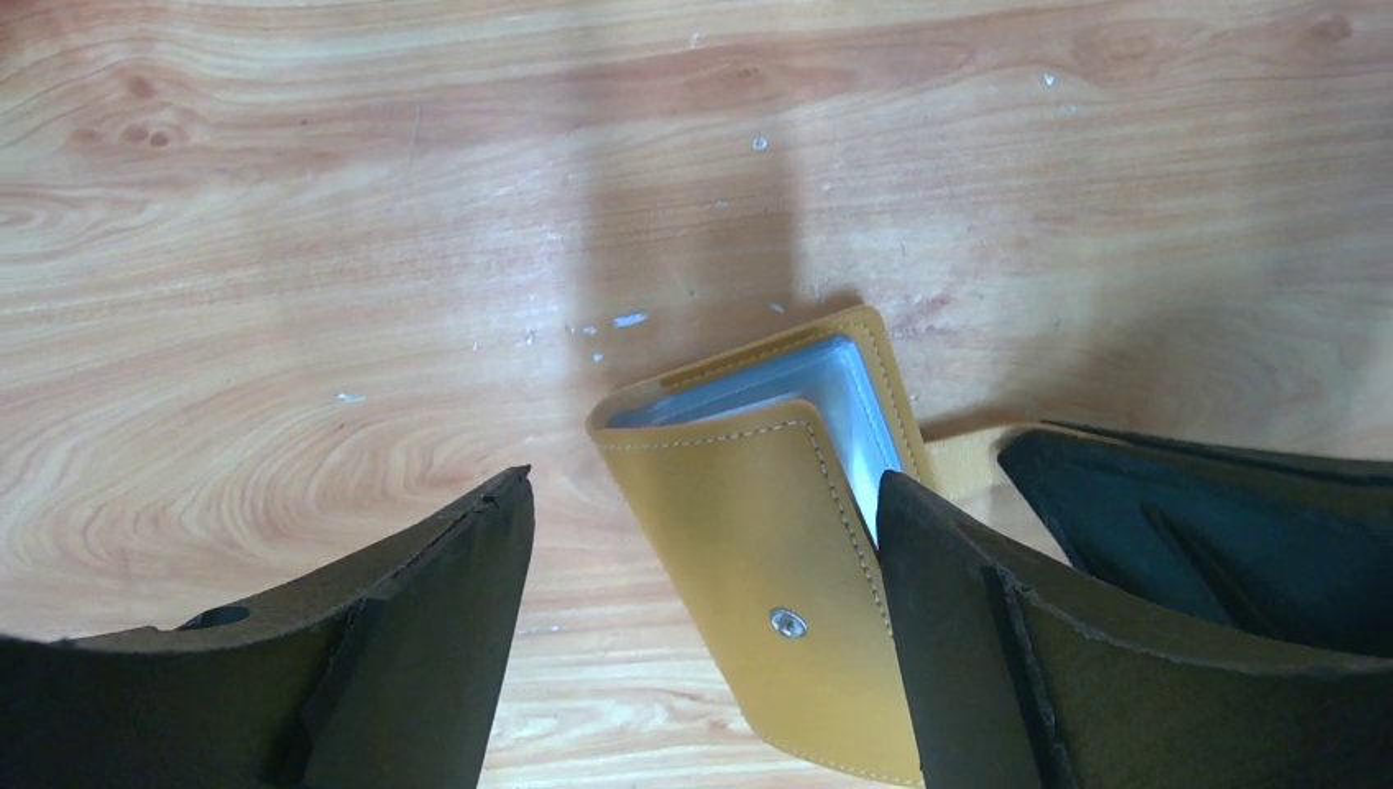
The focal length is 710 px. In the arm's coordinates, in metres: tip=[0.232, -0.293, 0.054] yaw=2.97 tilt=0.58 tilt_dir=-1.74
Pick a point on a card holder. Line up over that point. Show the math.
Card holder: pixel (741, 475)
Going straight down, the gripper lands at: (702, 460)
Offset right in the picture ≈ 0.009 m
Offset up in the picture ≈ -0.004 m
Picture right, in the arm's axes = (cos(yaw), sin(yaw)) = (cos(2.97), sin(2.97)) = (-0.985, 0.171)
Picture up, in the arm's axes = (-sin(yaw), cos(yaw)) = (-0.171, -0.985)
Move = offset right × picture right + offset up × picture up = 0.009 × (-0.985, 0.171) + (-0.004) × (-0.171, -0.985) = (-0.008, 0.005) m
New position = tip + move = (0.232, -0.293) + (-0.008, 0.005) = (0.224, -0.288) m
Length of the move = √((-0.008)² + 0.005²) = 0.009 m
Lined up before moving (within 0.02 m)? 0.009 < 0.02, so yes
